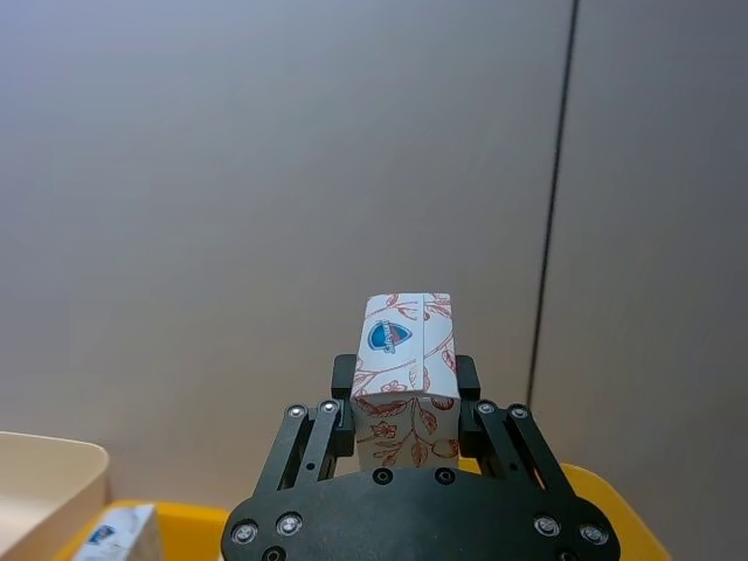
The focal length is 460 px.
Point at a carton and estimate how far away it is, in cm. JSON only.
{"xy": [403, 396], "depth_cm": 14.8}
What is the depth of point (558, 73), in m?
0.37
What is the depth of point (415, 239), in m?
0.40
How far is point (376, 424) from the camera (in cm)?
15.3
